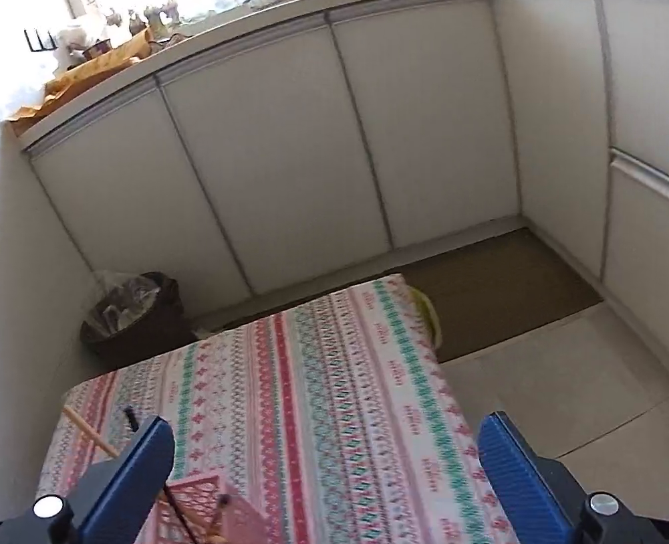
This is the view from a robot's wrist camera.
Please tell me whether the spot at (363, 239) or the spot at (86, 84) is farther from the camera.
The spot at (363, 239), it's more distant.

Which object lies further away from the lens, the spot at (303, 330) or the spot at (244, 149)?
The spot at (244, 149) is the more distant one.

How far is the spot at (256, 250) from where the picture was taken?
The spot at (256, 250) sits about 105.5 cm away.

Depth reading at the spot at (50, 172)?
I'd say 84.3 cm.

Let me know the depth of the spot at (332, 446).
Roughly 41.5 cm from the viewpoint.

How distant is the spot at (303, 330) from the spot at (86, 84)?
Around 75.7 cm.

